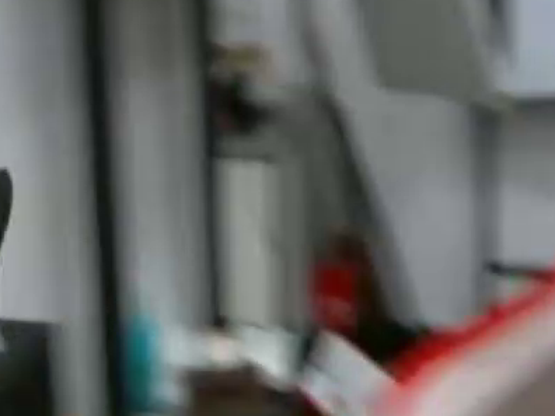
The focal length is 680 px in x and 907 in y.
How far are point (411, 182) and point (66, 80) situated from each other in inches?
86.67

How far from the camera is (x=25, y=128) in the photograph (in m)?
0.847

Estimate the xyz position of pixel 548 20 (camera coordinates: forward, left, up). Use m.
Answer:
(2.606, -1.016, 0.533)

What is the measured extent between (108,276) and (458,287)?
7.682 ft

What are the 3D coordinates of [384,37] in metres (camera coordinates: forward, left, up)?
(1.871, -0.289, 0.351)

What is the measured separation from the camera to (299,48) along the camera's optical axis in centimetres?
275.8

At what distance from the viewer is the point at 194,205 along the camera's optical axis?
1.379 meters

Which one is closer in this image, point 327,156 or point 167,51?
point 167,51

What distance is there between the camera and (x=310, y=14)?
2874 millimetres

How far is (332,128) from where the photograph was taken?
2.776 metres

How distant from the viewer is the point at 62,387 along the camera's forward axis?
78.9cm

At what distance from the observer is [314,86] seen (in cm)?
278.0

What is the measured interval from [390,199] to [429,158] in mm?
211

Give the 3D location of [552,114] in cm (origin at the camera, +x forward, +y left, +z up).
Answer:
(282.6, -111.6, 28.9)

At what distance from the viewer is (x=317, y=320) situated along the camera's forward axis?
2714 millimetres

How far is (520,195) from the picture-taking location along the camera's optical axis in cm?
290.8

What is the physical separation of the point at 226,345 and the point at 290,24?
1.649 metres

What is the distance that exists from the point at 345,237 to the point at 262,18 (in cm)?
81.2

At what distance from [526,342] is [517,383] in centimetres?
1.1
